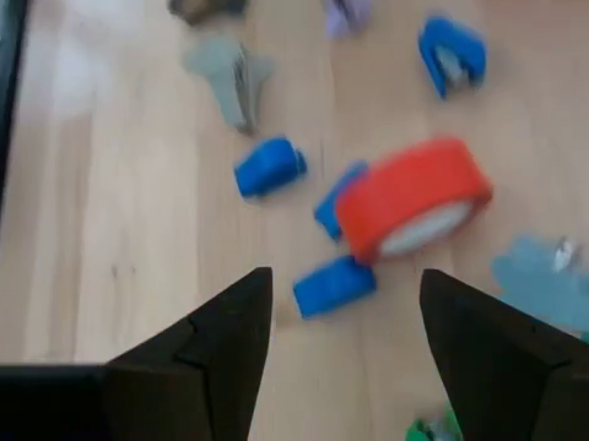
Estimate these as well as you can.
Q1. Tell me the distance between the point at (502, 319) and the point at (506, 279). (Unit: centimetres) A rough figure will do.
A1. Estimated: 8 cm.

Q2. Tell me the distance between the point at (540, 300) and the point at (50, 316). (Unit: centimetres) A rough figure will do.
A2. Estimated: 29 cm.

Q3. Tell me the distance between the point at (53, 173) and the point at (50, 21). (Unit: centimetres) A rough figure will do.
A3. Estimated: 16 cm.

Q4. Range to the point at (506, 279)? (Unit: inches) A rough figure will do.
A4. Approximately 5 in.

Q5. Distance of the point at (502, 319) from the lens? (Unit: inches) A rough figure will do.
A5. It's 3 in away.

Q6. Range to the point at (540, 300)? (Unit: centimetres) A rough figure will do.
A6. Depth: 13 cm.

